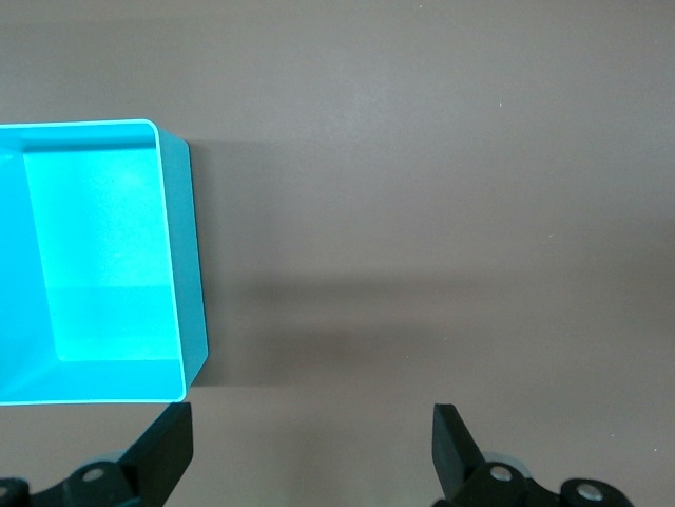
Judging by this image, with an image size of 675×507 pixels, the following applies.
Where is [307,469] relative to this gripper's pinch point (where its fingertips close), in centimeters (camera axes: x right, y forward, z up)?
(-3.9, 44.0, -25.2)

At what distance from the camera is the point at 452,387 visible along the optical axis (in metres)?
0.572

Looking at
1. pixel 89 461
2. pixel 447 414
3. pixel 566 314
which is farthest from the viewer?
pixel 89 461

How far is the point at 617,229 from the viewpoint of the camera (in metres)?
0.525

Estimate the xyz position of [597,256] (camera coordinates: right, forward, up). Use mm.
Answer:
(337, 532, 3)

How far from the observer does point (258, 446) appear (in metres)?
0.601

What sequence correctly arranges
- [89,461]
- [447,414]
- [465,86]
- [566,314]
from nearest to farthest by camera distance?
[447,414] < [465,86] < [566,314] < [89,461]

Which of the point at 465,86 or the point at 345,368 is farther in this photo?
the point at 345,368

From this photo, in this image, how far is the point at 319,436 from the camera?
1.949 feet

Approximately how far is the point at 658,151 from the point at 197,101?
582 millimetres

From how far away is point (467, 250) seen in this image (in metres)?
0.537

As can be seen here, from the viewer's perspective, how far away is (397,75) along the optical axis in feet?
1.644

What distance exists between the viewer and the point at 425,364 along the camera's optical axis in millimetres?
568

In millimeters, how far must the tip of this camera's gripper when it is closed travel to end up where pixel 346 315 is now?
396

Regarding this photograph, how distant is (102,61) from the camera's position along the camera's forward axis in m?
0.511

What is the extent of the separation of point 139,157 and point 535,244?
0.529 meters

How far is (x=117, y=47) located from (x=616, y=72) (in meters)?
0.615

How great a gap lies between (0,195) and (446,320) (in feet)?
1.952

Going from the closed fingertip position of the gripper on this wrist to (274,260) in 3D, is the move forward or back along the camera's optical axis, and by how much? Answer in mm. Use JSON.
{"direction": "forward", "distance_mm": 384}

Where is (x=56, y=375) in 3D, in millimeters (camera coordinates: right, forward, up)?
(-384, 547, -159)

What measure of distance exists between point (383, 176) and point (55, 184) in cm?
43.6

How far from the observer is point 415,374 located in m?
0.571

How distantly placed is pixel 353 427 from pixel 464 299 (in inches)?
9.56

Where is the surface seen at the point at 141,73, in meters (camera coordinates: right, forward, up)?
(-0.251, 0.512, 0.233)

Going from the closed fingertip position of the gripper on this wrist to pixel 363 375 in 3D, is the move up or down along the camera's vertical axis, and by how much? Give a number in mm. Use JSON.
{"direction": "down", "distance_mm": 102}

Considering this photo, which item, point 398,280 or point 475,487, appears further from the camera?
point 398,280

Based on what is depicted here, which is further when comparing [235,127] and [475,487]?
[235,127]
